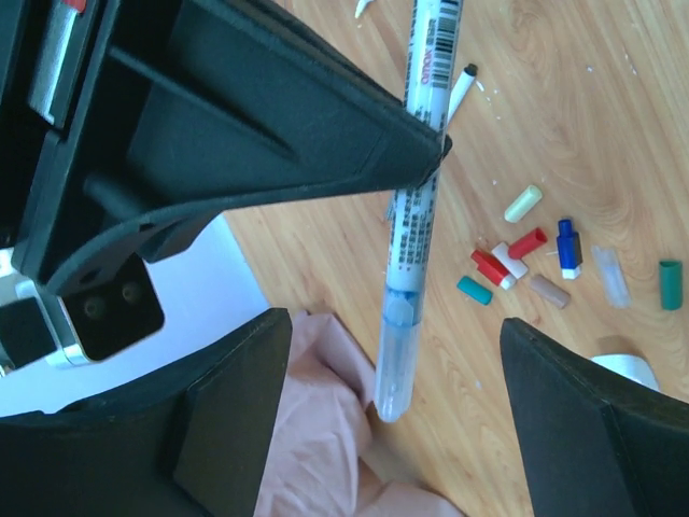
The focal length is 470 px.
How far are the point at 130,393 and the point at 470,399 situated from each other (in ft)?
1.38

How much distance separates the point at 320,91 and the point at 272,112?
0.01 metres

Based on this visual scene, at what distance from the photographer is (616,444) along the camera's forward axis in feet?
0.22

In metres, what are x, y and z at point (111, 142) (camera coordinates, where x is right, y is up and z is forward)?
(-0.062, 0.031, 0.131)

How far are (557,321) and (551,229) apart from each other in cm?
7.5

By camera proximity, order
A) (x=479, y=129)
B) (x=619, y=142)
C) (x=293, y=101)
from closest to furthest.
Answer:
(x=293, y=101), (x=619, y=142), (x=479, y=129)

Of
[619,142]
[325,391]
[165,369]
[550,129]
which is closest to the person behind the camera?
[165,369]

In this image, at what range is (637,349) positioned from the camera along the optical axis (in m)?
0.30

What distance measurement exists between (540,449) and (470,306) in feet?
1.03

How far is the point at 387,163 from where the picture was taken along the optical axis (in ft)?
0.37

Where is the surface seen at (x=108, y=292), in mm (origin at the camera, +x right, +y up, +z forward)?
(-95, -14, 199)

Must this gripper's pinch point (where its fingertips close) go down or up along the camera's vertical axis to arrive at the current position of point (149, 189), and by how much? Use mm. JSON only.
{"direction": "up", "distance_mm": 39}

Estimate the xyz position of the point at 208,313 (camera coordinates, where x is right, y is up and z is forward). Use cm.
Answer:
(-20.1, -8.3, 72.1)

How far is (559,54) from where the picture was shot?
0.901 ft

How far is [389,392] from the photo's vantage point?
0.13 m

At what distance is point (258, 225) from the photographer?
656 mm

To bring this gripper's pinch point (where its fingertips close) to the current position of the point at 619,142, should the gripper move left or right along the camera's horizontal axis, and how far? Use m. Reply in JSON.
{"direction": "right", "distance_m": 0.151}

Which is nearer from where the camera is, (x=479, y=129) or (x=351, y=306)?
(x=479, y=129)

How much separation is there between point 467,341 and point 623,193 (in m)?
0.20

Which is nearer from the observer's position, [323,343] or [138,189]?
[138,189]

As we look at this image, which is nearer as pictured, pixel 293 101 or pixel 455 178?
pixel 293 101

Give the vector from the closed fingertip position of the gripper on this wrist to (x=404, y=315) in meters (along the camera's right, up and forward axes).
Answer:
(0.000, 0.005, -0.024)

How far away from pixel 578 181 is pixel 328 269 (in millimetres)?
326

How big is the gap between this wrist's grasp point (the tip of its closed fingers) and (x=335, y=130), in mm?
64

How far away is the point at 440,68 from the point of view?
4.28 inches

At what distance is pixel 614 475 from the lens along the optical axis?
0.07m

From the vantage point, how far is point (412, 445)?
565mm
